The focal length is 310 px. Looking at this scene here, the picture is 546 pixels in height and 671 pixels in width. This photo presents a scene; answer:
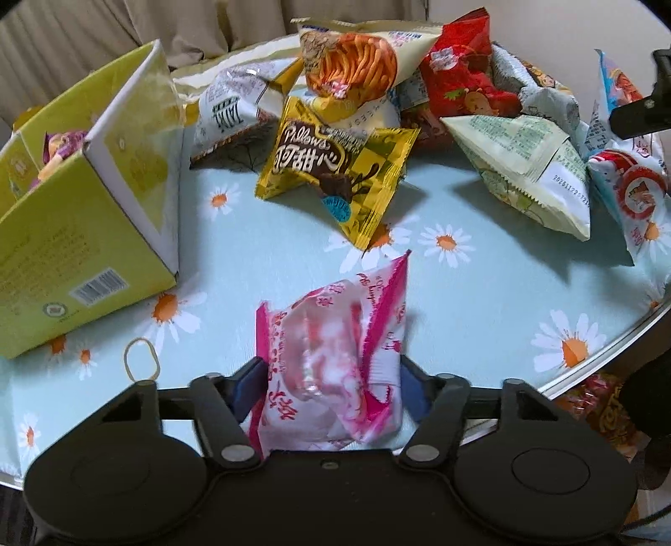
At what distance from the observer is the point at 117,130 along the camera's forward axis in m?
0.125

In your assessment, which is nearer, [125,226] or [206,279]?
[125,226]

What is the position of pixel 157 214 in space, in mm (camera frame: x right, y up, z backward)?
(-115, 51, -179)

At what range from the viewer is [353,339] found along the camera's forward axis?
0.128 metres

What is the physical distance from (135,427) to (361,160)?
17.7 centimetres

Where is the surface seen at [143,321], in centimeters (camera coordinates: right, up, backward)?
(-13.1, -2.1, -18.9)

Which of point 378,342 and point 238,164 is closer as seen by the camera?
point 378,342

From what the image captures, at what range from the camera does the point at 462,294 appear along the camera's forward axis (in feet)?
0.554

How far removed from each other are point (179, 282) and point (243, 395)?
127 millimetres

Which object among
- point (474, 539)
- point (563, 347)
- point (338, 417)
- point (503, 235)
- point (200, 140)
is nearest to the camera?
point (474, 539)

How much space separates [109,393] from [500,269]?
0.272 metres

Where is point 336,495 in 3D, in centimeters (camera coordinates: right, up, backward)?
(0.1, -3.7, -4.9)

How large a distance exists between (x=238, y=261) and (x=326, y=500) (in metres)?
0.178

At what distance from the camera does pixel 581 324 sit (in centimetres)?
14.6

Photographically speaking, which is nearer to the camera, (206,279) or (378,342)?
(378,342)

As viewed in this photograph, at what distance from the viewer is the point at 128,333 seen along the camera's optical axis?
186 mm

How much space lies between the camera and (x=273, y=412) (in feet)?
0.400

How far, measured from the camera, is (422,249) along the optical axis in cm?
19.1

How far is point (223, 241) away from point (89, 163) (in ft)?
0.387

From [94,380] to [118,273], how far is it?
8.7 centimetres

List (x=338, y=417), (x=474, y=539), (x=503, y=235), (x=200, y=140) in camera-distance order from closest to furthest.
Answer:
(x=474, y=539)
(x=338, y=417)
(x=503, y=235)
(x=200, y=140)

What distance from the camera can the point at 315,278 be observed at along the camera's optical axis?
18.9 centimetres

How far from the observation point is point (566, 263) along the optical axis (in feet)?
0.546
